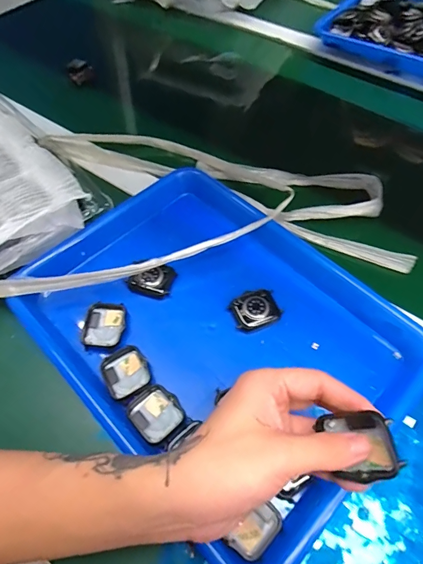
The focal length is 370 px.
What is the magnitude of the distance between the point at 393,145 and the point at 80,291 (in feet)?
2.53

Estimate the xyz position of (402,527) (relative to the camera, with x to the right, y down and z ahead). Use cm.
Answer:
(14.0, 18.1, 27.4)

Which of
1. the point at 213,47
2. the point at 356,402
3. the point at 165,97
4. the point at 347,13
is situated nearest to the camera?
the point at 356,402

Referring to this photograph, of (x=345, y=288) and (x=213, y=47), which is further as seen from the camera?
(x=213, y=47)

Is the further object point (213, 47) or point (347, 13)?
point (213, 47)

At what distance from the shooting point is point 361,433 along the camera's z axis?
0.729ft

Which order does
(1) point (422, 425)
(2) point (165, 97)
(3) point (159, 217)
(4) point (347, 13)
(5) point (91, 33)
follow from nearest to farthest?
(1) point (422, 425), (3) point (159, 217), (4) point (347, 13), (5) point (91, 33), (2) point (165, 97)

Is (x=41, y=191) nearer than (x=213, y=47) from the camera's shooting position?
Yes

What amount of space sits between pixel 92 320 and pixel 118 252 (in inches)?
3.70

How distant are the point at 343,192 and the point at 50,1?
0.76 metres

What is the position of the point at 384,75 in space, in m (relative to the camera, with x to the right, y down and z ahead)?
(0.279, -0.332, 0.599)

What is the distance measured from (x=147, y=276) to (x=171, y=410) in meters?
0.13

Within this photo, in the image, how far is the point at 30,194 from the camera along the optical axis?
1.201 feet

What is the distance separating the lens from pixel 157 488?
203 mm

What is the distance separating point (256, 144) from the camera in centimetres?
210.9

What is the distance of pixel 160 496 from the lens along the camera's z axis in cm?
20.0

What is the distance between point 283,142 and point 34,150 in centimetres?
198.8

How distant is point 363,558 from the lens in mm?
266

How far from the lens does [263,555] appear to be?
0.25 meters

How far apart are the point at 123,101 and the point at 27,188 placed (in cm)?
76.0

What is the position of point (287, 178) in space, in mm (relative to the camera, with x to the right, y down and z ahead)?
(96, -130, 468)

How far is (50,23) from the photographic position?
0.80 meters

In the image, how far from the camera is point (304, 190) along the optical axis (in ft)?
1.54
